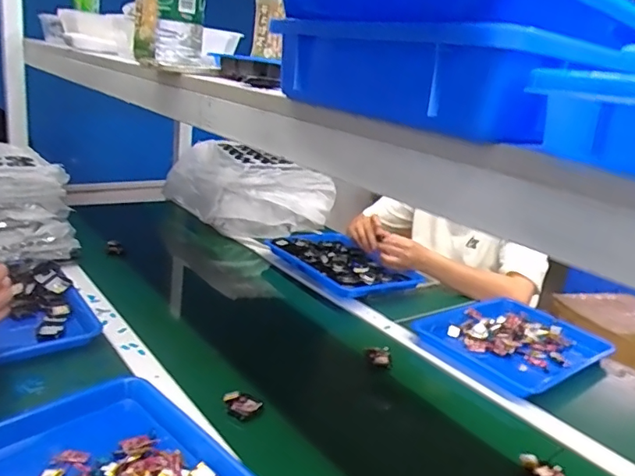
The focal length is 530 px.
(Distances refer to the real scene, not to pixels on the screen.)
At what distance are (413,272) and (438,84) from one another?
2.872ft

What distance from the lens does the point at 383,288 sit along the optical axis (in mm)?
1082

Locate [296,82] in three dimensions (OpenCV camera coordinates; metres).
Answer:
(-0.017, -0.126, 0.427)

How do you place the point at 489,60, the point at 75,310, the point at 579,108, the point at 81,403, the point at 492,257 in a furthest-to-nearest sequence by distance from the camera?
the point at 492,257 → the point at 75,310 → the point at 81,403 → the point at 489,60 → the point at 579,108

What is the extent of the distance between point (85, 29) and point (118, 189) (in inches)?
46.97

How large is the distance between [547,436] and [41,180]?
3.139 feet

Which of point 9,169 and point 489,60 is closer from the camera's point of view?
point 489,60

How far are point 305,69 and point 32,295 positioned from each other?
2.318ft

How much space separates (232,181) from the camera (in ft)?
4.24

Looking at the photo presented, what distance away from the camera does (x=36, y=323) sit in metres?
0.81

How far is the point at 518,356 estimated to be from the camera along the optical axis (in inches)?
35.67

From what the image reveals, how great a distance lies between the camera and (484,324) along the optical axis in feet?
3.17

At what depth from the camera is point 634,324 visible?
221.0 centimetres

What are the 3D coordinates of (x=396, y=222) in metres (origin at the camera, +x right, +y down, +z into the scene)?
(0.209, -0.040, 1.396)

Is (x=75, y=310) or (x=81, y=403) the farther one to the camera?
(x=75, y=310)

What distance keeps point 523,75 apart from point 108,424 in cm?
61.7

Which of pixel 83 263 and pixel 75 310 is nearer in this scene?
pixel 75 310

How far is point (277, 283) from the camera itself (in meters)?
1.19

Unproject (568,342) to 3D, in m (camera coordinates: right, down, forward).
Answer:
(0.462, 0.193, 0.972)

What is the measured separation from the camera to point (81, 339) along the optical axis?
787 millimetres

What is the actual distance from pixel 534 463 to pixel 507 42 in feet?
1.83

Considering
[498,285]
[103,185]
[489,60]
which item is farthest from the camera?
[103,185]

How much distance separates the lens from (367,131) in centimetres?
41.5
